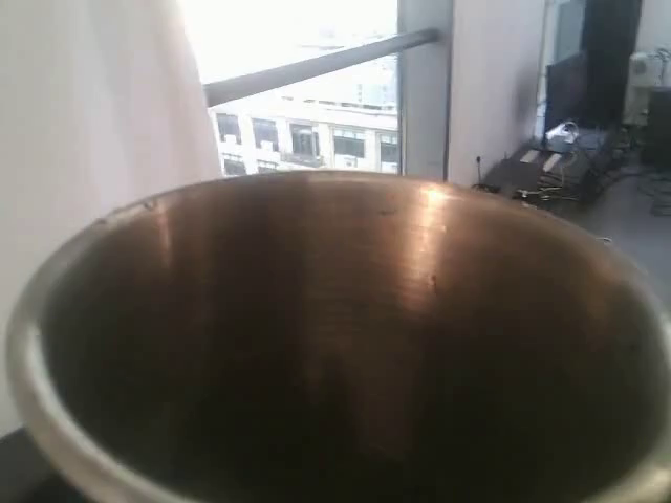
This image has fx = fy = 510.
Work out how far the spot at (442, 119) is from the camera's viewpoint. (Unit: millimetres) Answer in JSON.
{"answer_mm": 2131}
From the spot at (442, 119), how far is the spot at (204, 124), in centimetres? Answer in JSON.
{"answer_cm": 170.0}
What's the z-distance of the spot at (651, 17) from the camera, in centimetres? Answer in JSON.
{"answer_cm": 307.3}
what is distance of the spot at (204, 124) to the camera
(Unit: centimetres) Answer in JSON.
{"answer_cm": 57.2}
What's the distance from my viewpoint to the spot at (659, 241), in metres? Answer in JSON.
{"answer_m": 2.191}
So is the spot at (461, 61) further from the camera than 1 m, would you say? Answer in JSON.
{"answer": true}
